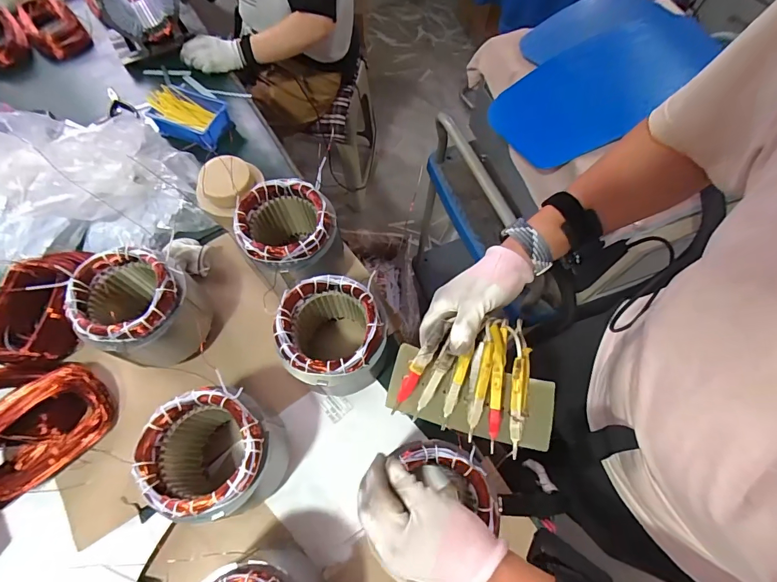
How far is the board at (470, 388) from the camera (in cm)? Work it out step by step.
Endpoints: (388, 388), (555, 388)
Actual span: about 18.2 cm
Apparent span = 555 - 388 = 167 px
Focal length: about 410 px
Distance from the camera = focal length * actual span / apparent span = 410 * 18.2 / 167 = 44.7 cm
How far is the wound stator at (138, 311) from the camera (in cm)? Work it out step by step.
Endpoints: (64, 308), (212, 309)
Actual span: about 22.7 cm
Apparent span = sqrt((212 - 64)^2 + (309 - 308)^2) = 148 px
Distance from the camera = focal length * actual span / apparent span = 410 * 22.7 / 148 = 62.9 cm
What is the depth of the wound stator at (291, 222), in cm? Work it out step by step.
Endpoints: (233, 222), (336, 222)
Actual span: about 17.2 cm
Apparent span = 336 - 233 = 103 px
Distance from the camera = focal length * actual span / apparent span = 410 * 17.2 / 103 = 68.5 cm
